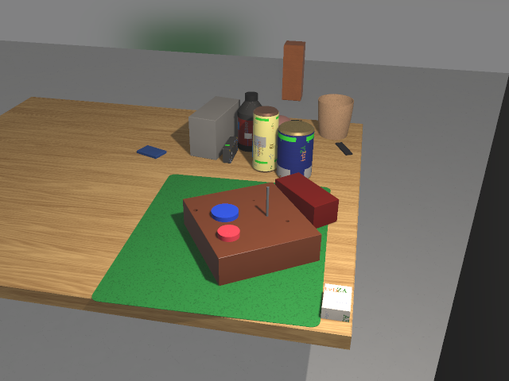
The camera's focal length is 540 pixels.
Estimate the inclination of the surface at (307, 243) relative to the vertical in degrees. 0
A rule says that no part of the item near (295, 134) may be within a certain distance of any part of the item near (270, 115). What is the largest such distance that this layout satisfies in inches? 0.2
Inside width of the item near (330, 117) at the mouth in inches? 3.3
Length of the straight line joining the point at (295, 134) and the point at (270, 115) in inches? 2.7
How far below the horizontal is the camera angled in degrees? 29
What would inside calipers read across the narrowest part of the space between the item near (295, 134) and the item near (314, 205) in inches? 1.8
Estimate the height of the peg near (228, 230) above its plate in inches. 0.4
